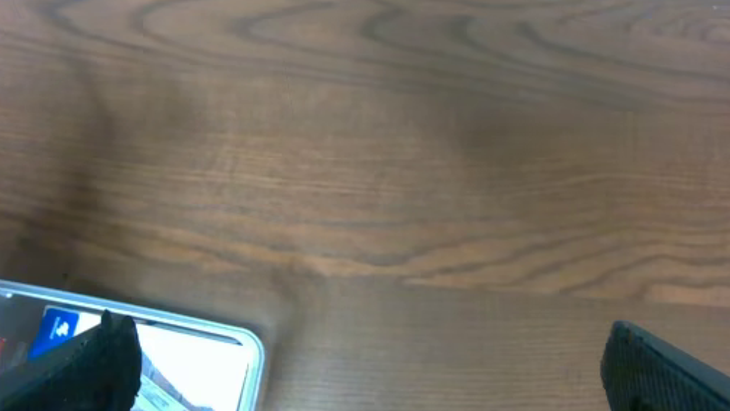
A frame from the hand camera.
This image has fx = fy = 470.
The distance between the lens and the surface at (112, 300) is 415mm.
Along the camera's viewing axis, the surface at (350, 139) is 457mm out.
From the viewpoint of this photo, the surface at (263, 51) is 476mm away.
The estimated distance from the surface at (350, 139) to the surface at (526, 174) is 176mm.
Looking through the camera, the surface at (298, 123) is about 460mm away.
